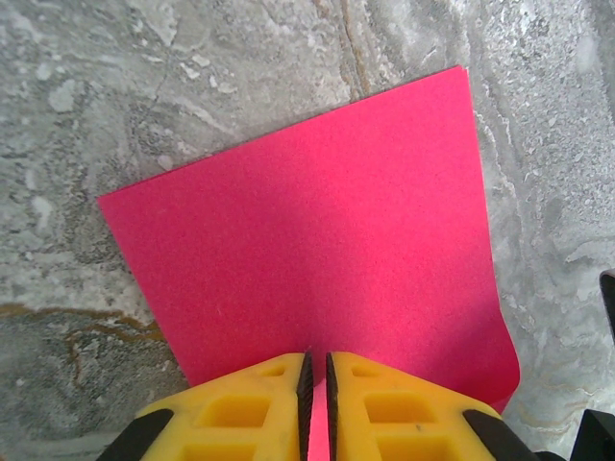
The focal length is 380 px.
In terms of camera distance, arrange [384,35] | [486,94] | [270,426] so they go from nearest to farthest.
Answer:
[270,426]
[384,35]
[486,94]

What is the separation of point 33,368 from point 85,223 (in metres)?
0.03

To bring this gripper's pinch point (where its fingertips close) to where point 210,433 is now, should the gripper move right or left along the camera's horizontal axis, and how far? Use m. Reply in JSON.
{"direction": "left", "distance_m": 0.017}

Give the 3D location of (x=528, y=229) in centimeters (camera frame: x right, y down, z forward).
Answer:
(7.5, -0.1, 13.0)

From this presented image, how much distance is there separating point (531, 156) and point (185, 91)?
11.0 cm

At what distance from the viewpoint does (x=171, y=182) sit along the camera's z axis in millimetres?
69

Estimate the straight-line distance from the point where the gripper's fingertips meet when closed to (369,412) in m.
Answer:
0.03

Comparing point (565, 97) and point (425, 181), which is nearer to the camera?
point (425, 181)

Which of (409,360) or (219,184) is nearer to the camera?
(219,184)

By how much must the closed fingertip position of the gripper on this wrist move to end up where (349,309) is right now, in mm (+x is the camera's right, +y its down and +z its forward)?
(8, -15, 2)

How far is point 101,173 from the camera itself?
0.07 m

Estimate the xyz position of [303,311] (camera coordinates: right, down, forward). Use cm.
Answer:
(-0.2, 1.9, 8.9)

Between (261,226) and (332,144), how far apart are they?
0.080ft

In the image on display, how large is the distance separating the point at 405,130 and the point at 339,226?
0.097 feet

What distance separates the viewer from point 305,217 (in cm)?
8.4

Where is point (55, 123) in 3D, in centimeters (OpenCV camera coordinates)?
(-4.2, -1.7, 6.0)

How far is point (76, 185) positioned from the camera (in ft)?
0.21

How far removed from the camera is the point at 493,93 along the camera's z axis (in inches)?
4.28

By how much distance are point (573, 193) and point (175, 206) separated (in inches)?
5.56

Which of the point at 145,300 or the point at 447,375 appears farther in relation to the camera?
the point at 447,375

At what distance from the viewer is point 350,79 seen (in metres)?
0.09

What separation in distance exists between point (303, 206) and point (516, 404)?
0.423 ft

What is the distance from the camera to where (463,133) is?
0.10 metres

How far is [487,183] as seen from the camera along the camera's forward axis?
0.12 meters

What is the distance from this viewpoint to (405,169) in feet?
0.32

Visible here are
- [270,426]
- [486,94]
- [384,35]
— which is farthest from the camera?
[486,94]

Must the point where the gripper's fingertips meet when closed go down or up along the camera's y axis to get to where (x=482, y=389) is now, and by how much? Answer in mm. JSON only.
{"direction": "down", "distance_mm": 20}
